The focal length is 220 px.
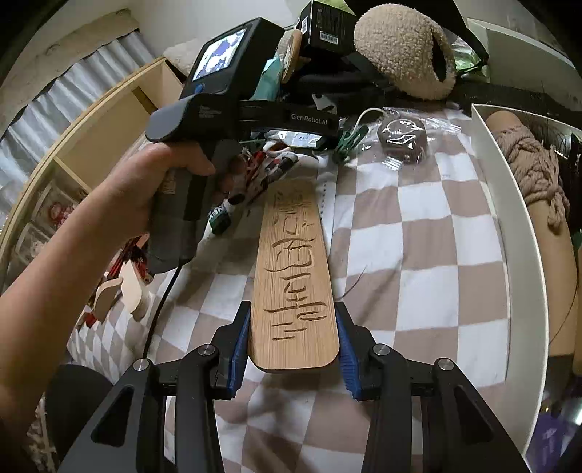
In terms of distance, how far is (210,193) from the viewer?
167 mm

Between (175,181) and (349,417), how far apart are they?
190 millimetres

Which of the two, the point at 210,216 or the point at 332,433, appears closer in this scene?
the point at 332,433

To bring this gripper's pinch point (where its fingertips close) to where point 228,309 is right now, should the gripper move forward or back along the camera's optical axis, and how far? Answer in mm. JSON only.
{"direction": "forward", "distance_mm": 36}

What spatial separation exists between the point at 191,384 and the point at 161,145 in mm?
142

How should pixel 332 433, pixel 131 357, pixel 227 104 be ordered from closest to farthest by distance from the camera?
pixel 332 433, pixel 227 104, pixel 131 357

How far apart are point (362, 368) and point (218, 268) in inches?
6.24

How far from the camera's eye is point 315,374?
116 millimetres

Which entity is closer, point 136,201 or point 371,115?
point 136,201

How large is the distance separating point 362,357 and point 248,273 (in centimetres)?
12.3

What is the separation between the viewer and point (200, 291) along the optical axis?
18.8 centimetres

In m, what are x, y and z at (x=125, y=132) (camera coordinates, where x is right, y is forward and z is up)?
(-0.837, 0.771, 0.589)

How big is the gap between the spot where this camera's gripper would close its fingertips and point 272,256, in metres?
0.04

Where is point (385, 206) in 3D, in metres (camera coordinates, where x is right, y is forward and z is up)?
(0.070, 0.159, 0.033)

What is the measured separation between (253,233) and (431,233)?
0.15 meters

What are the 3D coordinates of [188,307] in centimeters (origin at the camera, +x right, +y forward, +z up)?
(-9.5, 18.4, -5.1)

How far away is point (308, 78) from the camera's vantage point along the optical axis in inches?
9.08

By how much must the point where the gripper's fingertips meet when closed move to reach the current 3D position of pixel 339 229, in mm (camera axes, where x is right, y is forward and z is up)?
(34, 35, 52)

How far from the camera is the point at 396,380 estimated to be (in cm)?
5.8

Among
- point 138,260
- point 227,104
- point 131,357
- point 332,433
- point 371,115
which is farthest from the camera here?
point 138,260

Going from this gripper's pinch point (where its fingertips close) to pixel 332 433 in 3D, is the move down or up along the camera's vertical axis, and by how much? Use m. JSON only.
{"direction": "down", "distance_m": 0.066}

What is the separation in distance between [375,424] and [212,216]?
233 millimetres

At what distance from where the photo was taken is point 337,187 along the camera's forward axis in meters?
0.19

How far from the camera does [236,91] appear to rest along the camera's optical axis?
11.6 centimetres

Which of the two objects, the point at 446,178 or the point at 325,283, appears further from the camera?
the point at 446,178

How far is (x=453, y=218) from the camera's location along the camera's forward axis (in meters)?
0.13

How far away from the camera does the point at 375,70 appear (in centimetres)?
18.9
